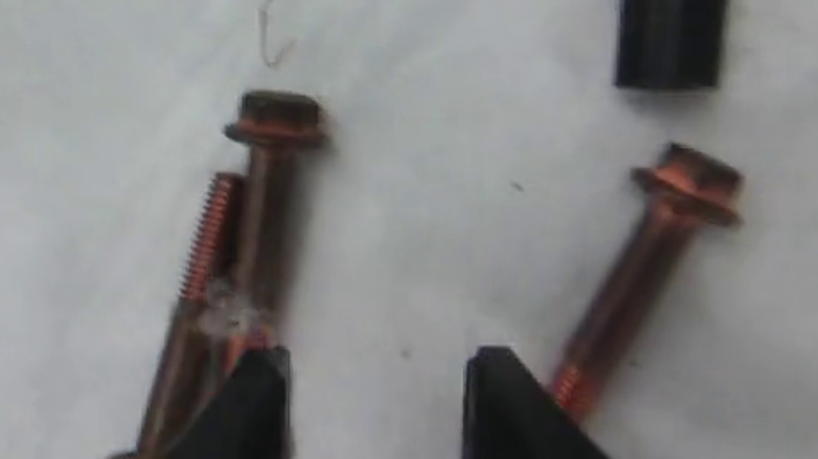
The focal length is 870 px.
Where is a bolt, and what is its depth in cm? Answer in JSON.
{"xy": [689, 186], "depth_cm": 14.5}
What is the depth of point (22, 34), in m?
0.18
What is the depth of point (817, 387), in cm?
16.4
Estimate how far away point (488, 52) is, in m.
0.17
